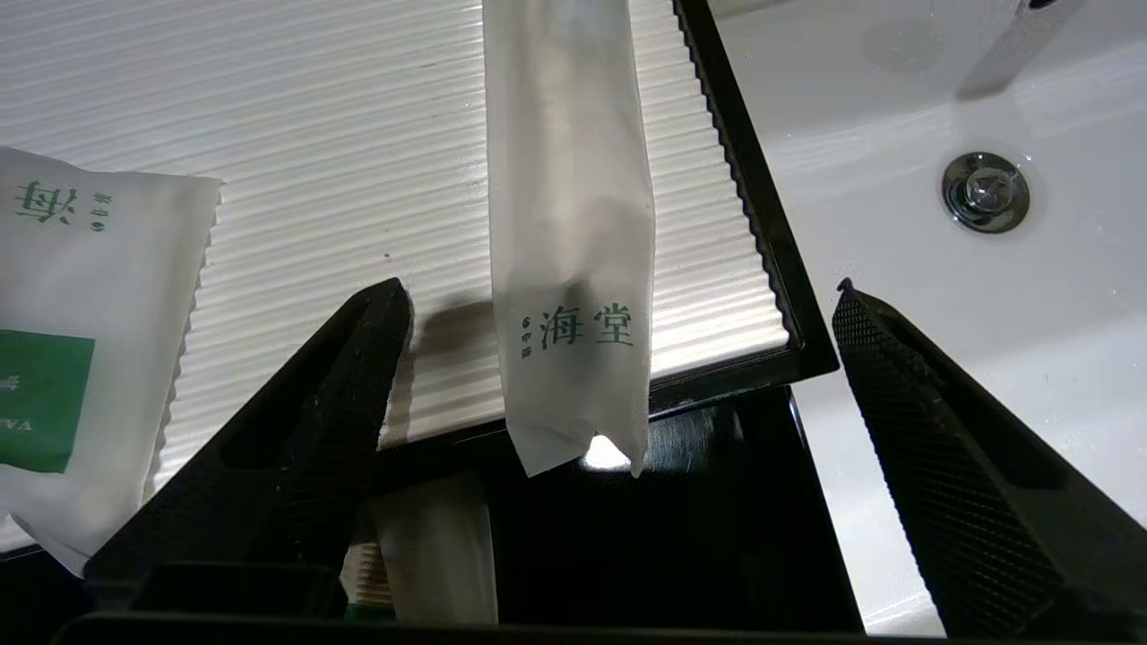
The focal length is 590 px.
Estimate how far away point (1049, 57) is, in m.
0.336
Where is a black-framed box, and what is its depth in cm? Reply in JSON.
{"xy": [763, 241], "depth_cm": 13.9}
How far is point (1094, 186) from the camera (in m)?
0.352
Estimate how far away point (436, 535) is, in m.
0.157
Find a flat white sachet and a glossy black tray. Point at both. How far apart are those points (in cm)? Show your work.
Flat white sachet: pixel (81, 340), depth ~ 11.4 cm
Glossy black tray: pixel (680, 528), depth ~ 17.4 cm
Difference across the image ~ 14.1 cm
Depth difference = 17.4 - 11.4 = 6.0 cm
Total distance = sqrt(difference across the image**2 + depth difference**2) = sqrt(14.1**2 + 6.0**2) = 15.3 cm
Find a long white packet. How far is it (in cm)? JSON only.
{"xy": [570, 269], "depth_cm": 12.7}
